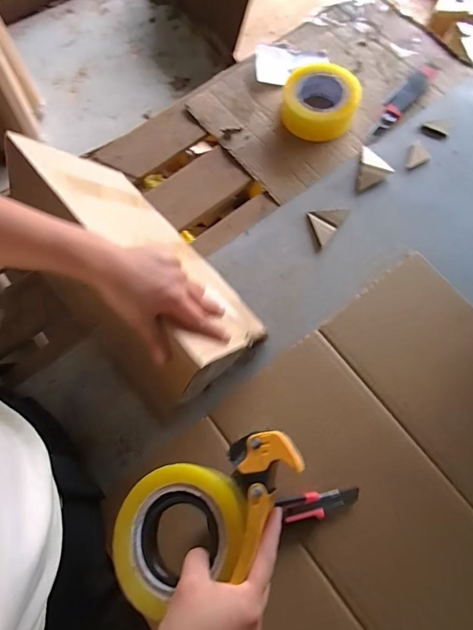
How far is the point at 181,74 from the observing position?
1123 millimetres

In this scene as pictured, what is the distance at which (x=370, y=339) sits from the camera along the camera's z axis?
548 mm

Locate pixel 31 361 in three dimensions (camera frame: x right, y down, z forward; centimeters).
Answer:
(-29.9, 6.8, 56.1)

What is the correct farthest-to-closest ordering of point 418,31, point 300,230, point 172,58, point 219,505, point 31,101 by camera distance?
point 172,58, point 31,101, point 418,31, point 300,230, point 219,505

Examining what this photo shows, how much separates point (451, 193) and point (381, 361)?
310 mm

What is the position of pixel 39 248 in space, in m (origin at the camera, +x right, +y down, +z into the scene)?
(-0.164, -0.056, 0.321)

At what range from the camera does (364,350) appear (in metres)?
0.55

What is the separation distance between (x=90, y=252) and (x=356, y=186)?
45.1 centimetres

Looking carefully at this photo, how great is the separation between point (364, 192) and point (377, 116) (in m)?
0.15

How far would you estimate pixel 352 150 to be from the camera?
0.64m

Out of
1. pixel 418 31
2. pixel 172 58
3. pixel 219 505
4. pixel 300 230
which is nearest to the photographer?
pixel 219 505

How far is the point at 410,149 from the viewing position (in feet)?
2.08

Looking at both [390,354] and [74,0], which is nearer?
[390,354]

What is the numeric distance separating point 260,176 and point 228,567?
1.804 feet

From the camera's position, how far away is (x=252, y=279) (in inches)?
22.97

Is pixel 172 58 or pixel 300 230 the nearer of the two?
pixel 300 230

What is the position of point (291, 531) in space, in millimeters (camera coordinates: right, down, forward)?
(68, 270, 479)

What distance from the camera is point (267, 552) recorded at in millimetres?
318

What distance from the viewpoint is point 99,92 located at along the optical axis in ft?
3.62

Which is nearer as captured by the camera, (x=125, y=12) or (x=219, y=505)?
(x=219, y=505)

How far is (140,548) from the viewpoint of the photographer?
0.34 meters

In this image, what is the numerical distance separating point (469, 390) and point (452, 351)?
0.06 m

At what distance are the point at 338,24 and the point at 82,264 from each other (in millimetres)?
708
